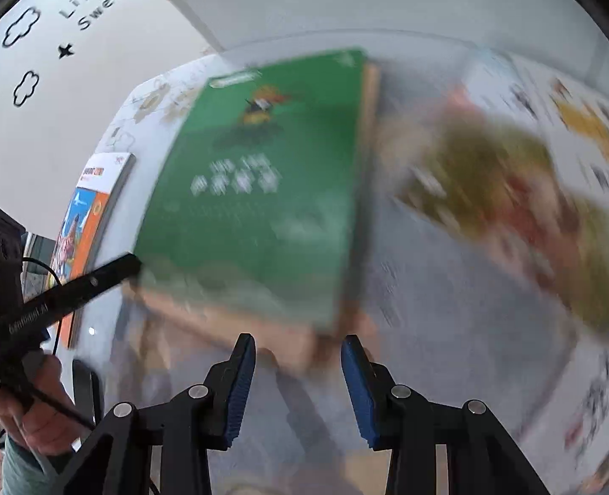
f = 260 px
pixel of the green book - (262, 187)
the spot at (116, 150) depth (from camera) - 30.5 cm.
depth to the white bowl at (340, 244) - Not in frame.
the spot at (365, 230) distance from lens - 12.9 cm.
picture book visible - YES.
